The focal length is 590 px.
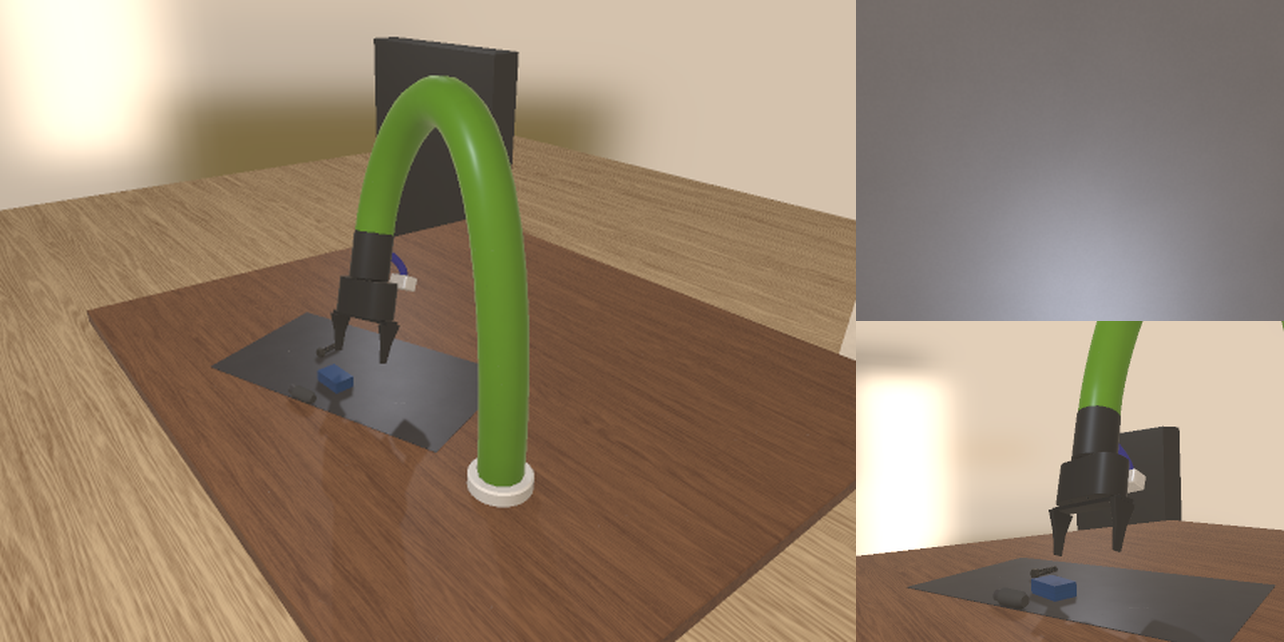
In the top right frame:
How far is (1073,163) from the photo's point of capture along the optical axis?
145mm

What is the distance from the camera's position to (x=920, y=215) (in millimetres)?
147

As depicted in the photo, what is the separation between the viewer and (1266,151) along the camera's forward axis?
0.481ft

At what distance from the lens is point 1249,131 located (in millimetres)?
144

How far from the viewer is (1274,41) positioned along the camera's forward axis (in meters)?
0.14

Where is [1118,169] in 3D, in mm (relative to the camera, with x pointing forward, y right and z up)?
(146, 12, -2)

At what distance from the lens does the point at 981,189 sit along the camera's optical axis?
14.5 centimetres

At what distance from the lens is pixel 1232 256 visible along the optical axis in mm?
157

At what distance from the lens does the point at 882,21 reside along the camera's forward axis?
131 mm

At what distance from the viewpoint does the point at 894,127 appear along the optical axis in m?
0.14
